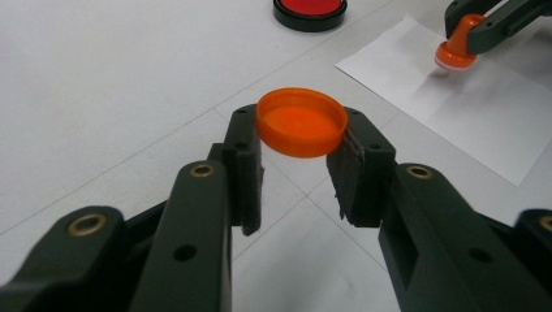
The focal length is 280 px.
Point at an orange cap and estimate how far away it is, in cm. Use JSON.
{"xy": [453, 59], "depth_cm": 19.8}
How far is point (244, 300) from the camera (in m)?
0.133
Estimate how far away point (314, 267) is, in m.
0.143
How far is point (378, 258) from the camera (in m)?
0.145
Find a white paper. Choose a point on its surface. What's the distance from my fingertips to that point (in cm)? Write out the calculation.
Where the fingertips would meet: at (288, 143), depth: about 10.8 cm
White paper: at (483, 107), depth: about 20.8 cm
Ahead = object depth - fingertip depth = 20.8 - 10.8 = 10.0 cm
Right of the fingertips: about 14.9 cm
Down from the fingertips: about -3.2 cm
Total distance = sqrt(ahead^2 + right^2 + down^2) = sqrt(10.0^2 + 14.9^2 + (-3.2)^2) = 18.2 cm
